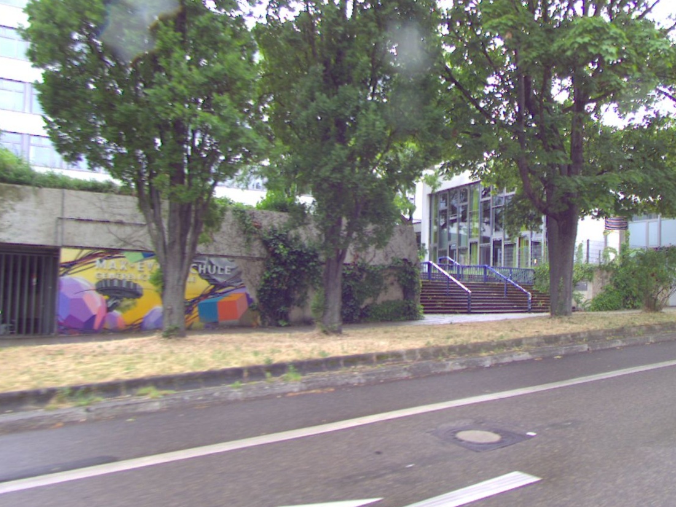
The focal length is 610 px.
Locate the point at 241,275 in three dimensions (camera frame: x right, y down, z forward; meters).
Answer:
(-3.02, 0.69, 19.46)

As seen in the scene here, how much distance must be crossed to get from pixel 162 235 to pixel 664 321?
12.6m

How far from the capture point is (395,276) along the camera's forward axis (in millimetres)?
22064

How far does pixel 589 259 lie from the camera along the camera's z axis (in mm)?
34821

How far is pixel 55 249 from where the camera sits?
60.8 feet

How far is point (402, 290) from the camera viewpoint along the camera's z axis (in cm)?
2214

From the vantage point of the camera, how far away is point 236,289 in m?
19.4

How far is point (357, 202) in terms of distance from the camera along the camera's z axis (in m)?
12.9

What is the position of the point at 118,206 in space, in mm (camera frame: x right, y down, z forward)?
(-6262, -1277, 18092)

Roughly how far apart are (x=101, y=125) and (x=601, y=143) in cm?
1333

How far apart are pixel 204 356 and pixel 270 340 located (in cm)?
252

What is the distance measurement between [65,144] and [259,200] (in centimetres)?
971

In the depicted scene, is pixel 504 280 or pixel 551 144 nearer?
pixel 551 144

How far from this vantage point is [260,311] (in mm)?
19649

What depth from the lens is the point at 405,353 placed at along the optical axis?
1016 centimetres

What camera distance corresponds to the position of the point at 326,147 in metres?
11.3

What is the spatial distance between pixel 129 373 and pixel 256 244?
1208 cm

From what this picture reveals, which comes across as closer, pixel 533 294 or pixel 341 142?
pixel 341 142

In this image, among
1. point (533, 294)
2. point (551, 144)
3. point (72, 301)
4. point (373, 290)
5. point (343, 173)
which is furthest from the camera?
point (533, 294)

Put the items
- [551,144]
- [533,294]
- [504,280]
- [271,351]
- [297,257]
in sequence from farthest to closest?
[504,280] > [533,294] > [297,257] > [551,144] > [271,351]

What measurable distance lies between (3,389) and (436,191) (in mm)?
45428

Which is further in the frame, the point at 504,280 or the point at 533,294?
the point at 504,280

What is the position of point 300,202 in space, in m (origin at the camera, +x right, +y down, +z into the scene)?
(-0.73, -0.97, 12.25)
